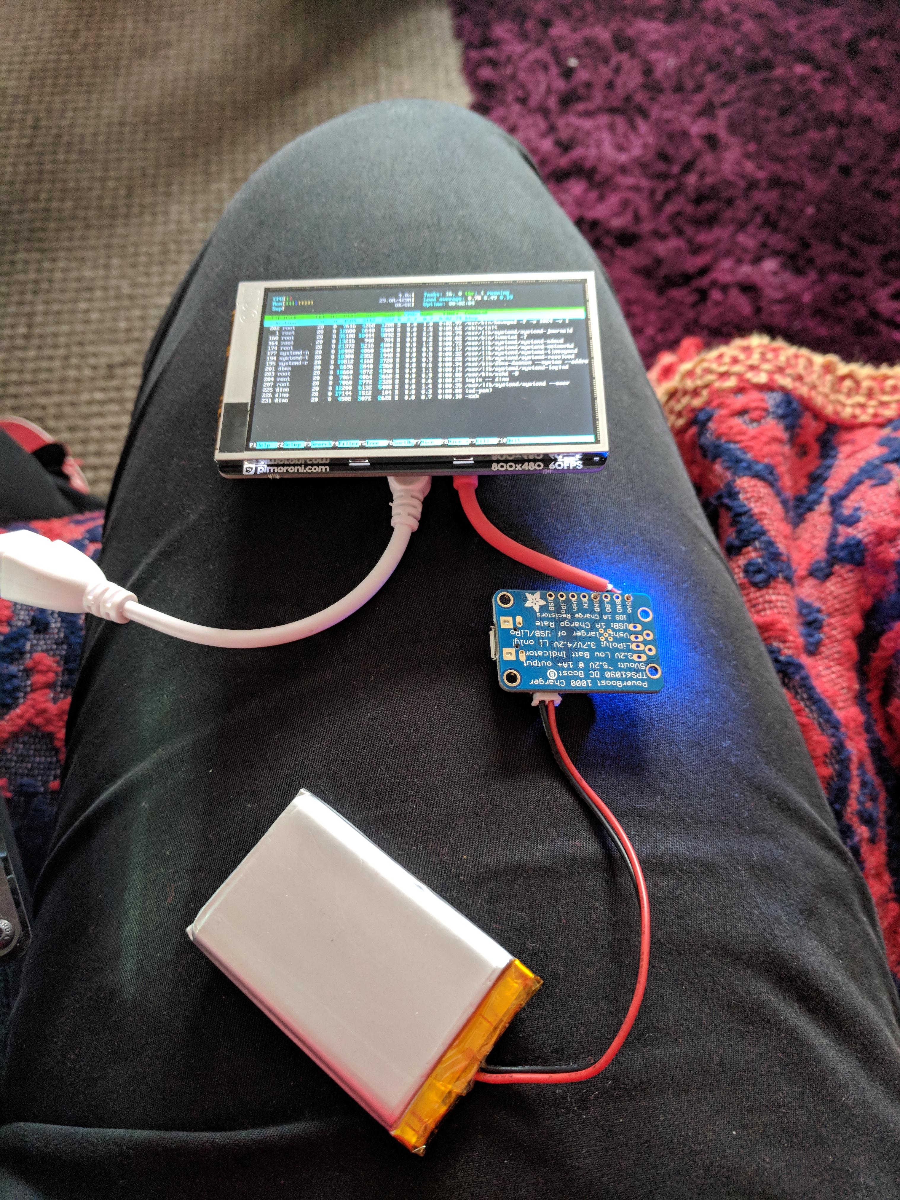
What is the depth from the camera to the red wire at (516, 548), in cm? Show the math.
Edge pixels: (453, 476), (598, 591)
Real span across the view ≈ 4.4 cm
Apparent span = sqrt((598 - 453)^2 + (591 - 476)^2) = 185 px
Focal length ≈ 900 px
Depth = focal length * real span / apparent span = 900 * 4.4 / 185 = 21.4 cm
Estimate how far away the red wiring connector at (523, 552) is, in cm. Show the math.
Edge pixels: (454, 475), (599, 591)
Real span across the view ≈ 4.5 cm
Apparent span = sqrt((599 - 454)^2 + (591 - 475)^2) = 186 px
Depth = focal length * real span / apparent span = 900 * 4.5 / 186 = 21.8 cm
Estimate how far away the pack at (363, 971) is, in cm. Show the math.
Edge pixels: (238, 866), (479, 1067)
Real span across the view ≈ 6.0 cm
Apparent span = sqrt((479 - 238)^2 + (1067 - 866)^2) = 314 px
Depth = focal length * real span / apparent span = 900 * 6.0 / 314 = 17.2 cm
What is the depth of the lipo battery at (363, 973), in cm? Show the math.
Edge pixels: (232, 872), (477, 1071)
Real span across the view ≈ 6.0 cm
Apparent span = sqrt((477 - 232)^2 + (1071 - 872)^2) = 316 px
Depth = focal length * real span / apparent span = 900 * 6.0 / 316 = 17.1 cm
